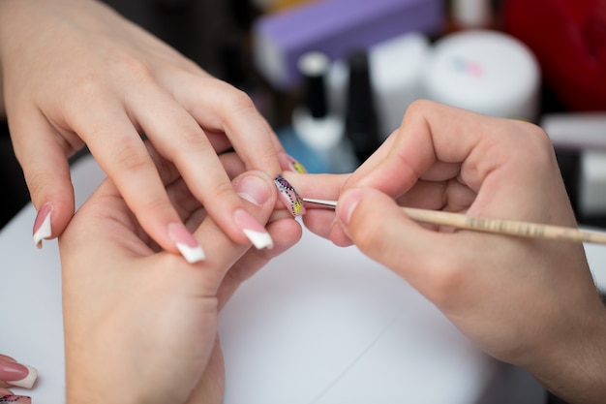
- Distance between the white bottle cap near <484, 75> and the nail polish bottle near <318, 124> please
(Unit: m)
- Around 0.094 meters, point to point.
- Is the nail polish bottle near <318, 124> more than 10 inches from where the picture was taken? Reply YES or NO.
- YES
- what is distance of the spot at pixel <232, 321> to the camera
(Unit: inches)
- Somewhere near 13.6 inches.
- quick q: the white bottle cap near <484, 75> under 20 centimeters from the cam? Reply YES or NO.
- NO
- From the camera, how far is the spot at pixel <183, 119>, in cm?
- It's about 35.1 centimeters away.
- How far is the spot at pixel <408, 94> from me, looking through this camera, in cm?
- Looks like 52.2 centimeters.
